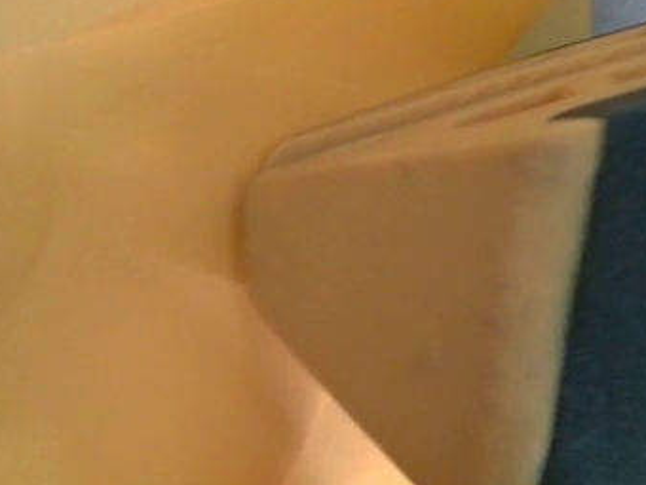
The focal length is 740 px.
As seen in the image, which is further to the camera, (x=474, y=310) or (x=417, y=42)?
(x=417, y=42)

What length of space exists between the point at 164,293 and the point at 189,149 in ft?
0.05

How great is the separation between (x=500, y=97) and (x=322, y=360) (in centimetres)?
3.0

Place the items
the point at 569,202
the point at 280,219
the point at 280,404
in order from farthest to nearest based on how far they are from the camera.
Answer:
the point at 280,404 > the point at 280,219 > the point at 569,202

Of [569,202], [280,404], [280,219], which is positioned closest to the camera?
[569,202]

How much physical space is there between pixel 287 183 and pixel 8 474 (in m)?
0.04

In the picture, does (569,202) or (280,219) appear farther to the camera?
(280,219)

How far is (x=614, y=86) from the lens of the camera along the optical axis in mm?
56

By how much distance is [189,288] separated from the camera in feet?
0.26

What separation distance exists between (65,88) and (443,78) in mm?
46

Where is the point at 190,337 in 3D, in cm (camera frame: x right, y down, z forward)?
(-1.4, 1.0, 8.1)

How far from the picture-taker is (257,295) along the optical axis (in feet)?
0.26

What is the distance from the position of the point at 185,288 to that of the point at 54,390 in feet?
0.05

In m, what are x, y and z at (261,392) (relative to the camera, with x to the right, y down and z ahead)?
(-0.007, 0.018, 0.090)

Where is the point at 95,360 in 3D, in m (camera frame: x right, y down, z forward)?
(-0.023, 0.012, 0.075)

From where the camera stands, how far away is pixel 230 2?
7.1 centimetres

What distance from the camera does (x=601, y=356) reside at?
51mm

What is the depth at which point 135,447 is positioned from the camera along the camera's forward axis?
82 millimetres

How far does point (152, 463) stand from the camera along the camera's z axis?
0.274 feet

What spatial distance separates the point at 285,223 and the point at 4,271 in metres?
0.03

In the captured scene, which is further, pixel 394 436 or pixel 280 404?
pixel 280 404

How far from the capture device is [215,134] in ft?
0.25

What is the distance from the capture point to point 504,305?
0.05 m
